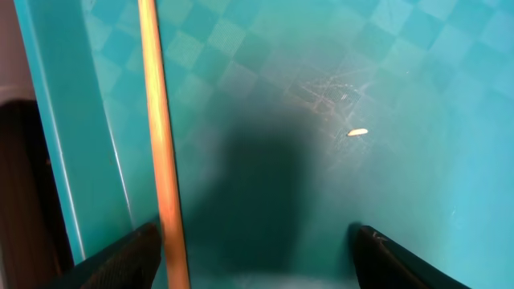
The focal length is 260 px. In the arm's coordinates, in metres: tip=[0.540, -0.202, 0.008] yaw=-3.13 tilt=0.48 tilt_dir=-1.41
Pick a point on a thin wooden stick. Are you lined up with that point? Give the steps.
Thin wooden stick: pixel (152, 56)
Spot straight below the gripper: (257, 230)
Offset right in the picture ~ -0.043 m
Offset up in the picture ~ 0.069 m
Picture right, in the arm's axes = (cos(yaw), sin(yaw)) = (cos(-3.13), sin(-3.13)) = (-1.000, -0.012)
Picture up, in the arm's axes = (-sin(yaw), cos(yaw)) = (0.012, -1.000)
Move = offset right * picture right + offset up * picture up = -0.043 * (-1.000, -0.012) + 0.069 * (0.012, -1.000) = (0.044, -0.068) m
New position = tip + move = (0.540, -0.202) + (0.044, -0.068) = (0.584, -0.270) m
Distance to move = sqrt(0.044**2 + (-0.068)**2) = 0.081 m
Lined up (within 0.02 m)? 0.081 >= 0.02, so no
